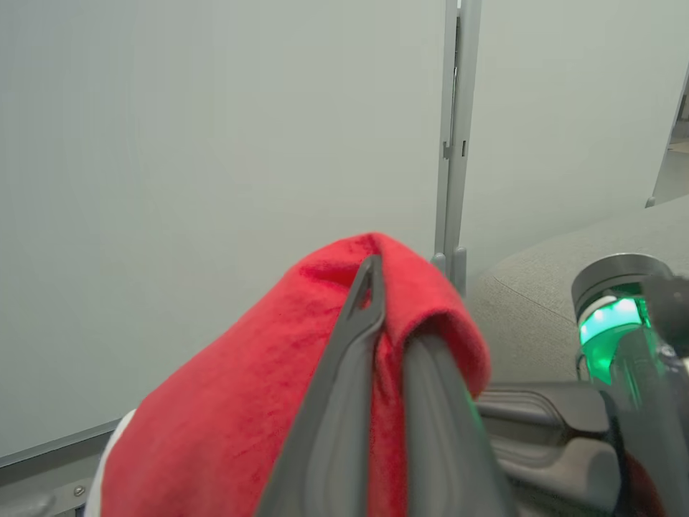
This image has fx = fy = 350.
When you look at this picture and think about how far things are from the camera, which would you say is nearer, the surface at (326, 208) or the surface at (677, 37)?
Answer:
The surface at (326, 208)
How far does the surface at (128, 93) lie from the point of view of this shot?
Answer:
0.523 m
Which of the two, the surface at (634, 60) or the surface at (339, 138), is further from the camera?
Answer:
The surface at (634, 60)
